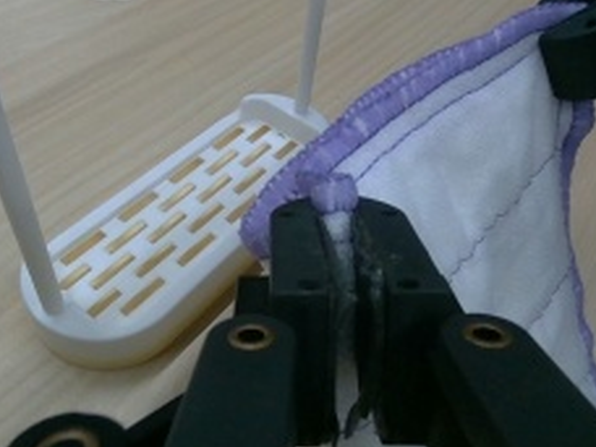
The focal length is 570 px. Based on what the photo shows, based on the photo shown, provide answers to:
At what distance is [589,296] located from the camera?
27.4cm

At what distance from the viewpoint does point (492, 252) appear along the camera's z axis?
0.421 feet

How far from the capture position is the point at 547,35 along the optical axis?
0.432 ft

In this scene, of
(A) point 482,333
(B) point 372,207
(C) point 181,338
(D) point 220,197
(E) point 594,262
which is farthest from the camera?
(E) point 594,262

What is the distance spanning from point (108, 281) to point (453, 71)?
16.7 centimetres

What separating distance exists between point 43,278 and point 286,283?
138mm

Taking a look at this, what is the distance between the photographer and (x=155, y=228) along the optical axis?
251 millimetres

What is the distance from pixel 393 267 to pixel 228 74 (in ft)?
0.957

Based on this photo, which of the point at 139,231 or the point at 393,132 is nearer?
the point at 393,132

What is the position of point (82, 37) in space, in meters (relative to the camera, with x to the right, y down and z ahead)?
(-0.137, -0.118, 0.354)

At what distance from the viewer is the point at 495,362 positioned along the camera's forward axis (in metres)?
0.064

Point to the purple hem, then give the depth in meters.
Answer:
(414, 87), 0.116 meters

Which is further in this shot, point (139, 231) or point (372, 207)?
point (139, 231)

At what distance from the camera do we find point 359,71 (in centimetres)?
36.6

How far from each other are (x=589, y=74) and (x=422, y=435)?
0.337 feet

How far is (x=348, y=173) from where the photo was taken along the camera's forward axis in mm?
107

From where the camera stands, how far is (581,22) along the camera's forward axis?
0.449 feet

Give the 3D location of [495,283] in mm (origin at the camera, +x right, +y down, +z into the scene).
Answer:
(45, 14, 130)
